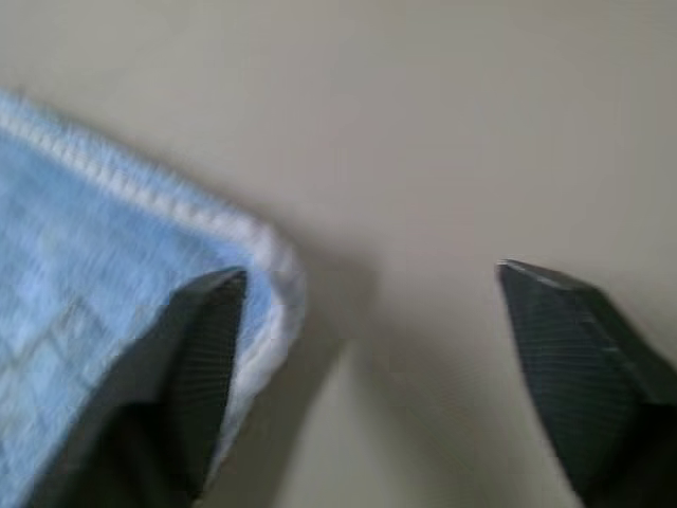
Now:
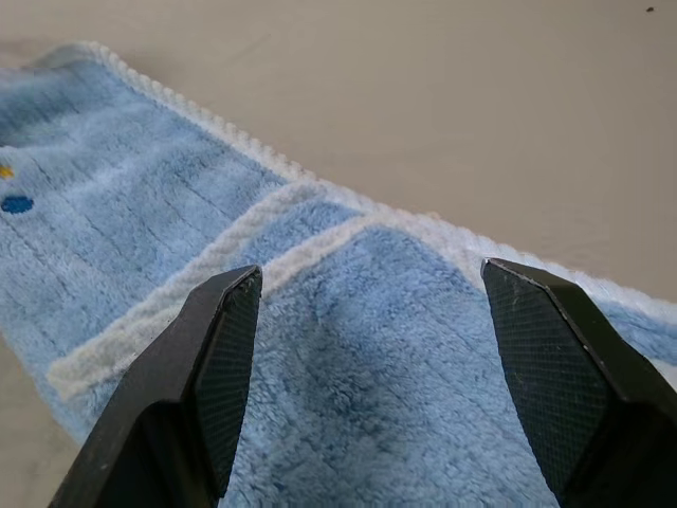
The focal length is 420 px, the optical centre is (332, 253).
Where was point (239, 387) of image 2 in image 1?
on the gripper
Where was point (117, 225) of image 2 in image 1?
out of view
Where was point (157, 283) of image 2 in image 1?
out of view
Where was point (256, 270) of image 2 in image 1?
on the gripper
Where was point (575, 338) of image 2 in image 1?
on the gripper
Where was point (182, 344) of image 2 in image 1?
on the gripper
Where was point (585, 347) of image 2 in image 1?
on the gripper
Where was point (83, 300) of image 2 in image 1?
out of view
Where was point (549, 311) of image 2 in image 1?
on the gripper
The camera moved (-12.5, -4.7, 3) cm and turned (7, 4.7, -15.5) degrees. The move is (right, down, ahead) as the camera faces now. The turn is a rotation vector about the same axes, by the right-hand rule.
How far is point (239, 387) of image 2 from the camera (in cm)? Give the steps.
Match in image 1: it moves with the camera, so can't triangulate
Depth ≈ 7.8 cm
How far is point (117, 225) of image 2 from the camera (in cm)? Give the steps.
Match in image 1: out of view, so can't triangulate
Depth ≈ 14.3 cm
